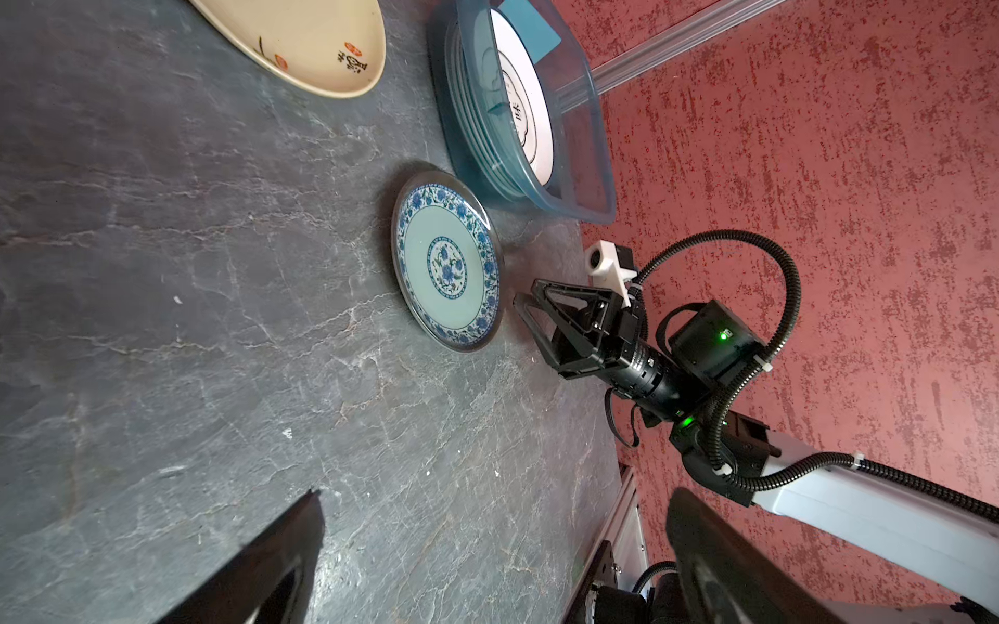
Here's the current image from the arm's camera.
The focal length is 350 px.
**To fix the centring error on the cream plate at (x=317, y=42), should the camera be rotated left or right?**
Left

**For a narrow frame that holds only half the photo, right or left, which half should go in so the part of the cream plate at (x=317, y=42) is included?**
Left

